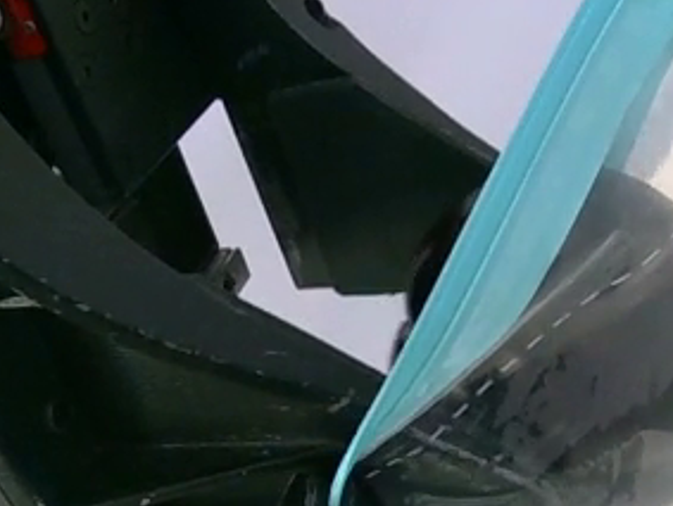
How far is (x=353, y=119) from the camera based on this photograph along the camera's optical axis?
0.649ft

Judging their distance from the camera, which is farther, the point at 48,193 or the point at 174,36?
the point at 174,36

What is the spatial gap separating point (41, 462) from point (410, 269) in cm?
9.9

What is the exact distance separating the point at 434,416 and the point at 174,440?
4.3 cm

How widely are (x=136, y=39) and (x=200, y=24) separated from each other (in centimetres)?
1.6

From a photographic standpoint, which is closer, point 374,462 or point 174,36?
point 374,462

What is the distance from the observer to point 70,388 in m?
0.149

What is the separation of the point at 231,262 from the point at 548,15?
41.6cm

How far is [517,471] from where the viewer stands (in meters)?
0.138

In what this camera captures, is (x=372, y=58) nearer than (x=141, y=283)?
No

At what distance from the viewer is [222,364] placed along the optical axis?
0.427 ft

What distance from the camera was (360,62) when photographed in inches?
7.80

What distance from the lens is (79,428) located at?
0.496 ft

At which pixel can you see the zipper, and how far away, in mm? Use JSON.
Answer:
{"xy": [510, 217], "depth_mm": 135}

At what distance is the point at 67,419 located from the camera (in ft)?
0.490

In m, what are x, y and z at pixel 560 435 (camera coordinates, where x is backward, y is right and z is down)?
(-0.141, 0.034, 0.028)

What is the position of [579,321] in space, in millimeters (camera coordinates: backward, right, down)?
(-142, 37, 11)

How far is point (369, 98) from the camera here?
194mm
